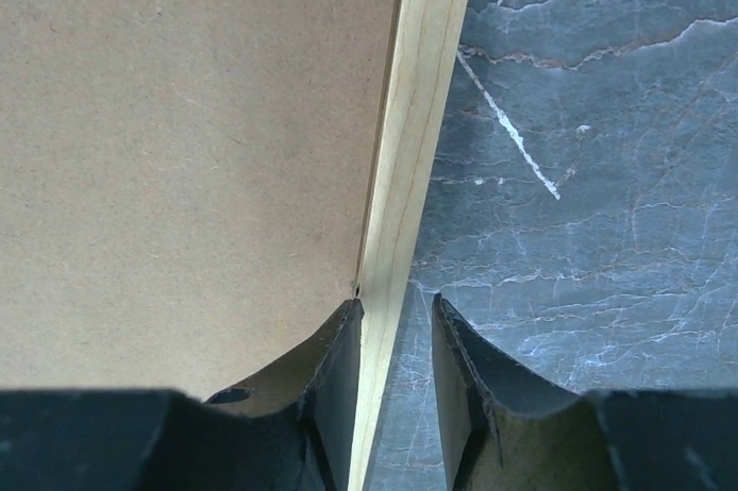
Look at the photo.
Is the brown board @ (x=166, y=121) positioned to the left or right of the gripper in this frame?
Aligning the TCP with the brown board requires a shift to the left.
Checking: how far is the brown board from my camera right now?
The z-distance from the camera to the brown board is 128 mm.
